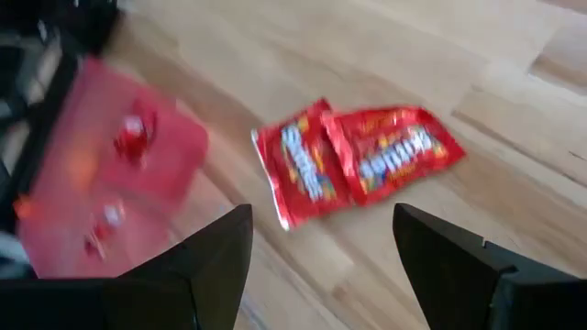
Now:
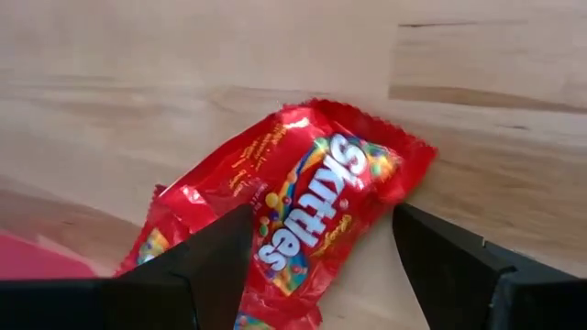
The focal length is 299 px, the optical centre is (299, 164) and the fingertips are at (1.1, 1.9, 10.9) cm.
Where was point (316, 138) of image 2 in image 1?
[414, 125]
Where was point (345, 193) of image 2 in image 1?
[418, 155]
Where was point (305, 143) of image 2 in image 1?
[407, 124]
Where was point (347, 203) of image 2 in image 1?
[416, 160]
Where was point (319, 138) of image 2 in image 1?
[415, 126]
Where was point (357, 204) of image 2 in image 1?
[420, 163]
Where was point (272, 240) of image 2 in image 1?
[371, 162]
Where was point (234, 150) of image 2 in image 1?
[372, 114]
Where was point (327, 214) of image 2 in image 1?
[405, 161]
